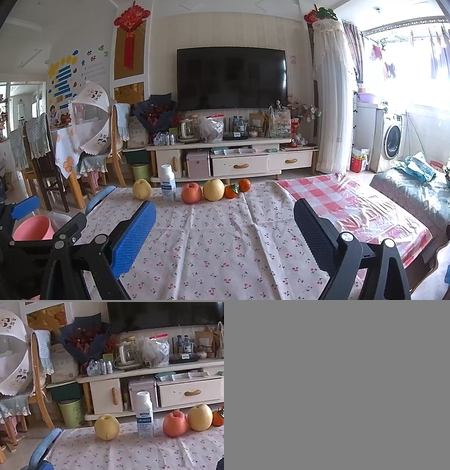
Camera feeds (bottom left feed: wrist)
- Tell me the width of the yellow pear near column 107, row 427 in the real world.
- The physical width of the yellow pear near column 107, row 427 comes out to 0.078 m.
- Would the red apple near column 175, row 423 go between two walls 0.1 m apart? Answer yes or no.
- Yes
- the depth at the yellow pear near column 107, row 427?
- Judging by eye, the yellow pear near column 107, row 427 is 0.599 m from the camera.
